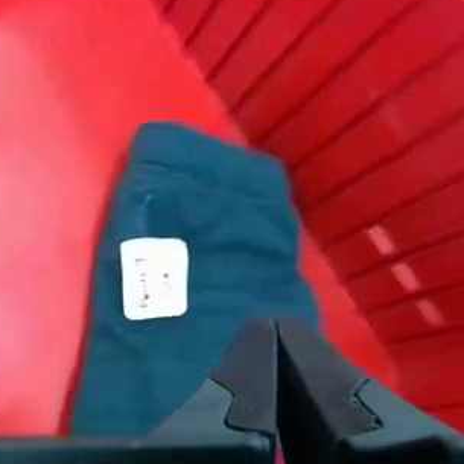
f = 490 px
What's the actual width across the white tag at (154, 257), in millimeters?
Something like 38 mm.
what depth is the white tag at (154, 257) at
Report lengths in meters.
Approximately 0.289 m.
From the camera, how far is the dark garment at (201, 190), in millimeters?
I'd say 314 mm.
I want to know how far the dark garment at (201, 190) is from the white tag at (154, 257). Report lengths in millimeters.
56 mm
